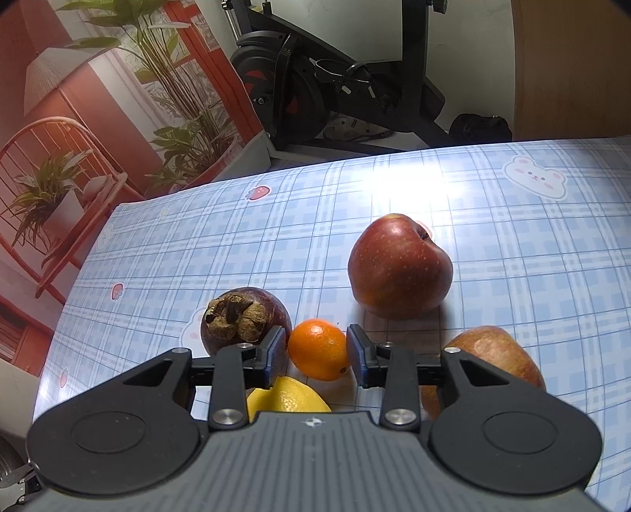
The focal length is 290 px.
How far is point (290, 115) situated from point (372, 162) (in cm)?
87.2

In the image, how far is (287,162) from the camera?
3.789 feet

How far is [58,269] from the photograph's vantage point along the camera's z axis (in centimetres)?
63.3

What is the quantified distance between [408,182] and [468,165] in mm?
64

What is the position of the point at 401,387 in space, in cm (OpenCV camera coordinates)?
(2.3, 3.3, 7.0)

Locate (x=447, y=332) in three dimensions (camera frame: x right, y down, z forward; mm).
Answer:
(87, 46, 175)

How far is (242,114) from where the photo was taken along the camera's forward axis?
94.8 cm

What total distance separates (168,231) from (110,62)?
0.662 m

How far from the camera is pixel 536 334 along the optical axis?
148 mm

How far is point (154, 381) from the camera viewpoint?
0.233ft

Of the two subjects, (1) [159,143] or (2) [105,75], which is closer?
(2) [105,75]

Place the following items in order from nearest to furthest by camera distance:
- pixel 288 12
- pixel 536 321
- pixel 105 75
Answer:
pixel 536 321 < pixel 105 75 < pixel 288 12

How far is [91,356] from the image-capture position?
0.924ft

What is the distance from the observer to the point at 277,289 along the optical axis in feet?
0.796

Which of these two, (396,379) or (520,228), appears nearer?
(396,379)

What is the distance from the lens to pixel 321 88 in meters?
0.882

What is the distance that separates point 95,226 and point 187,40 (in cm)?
63.6
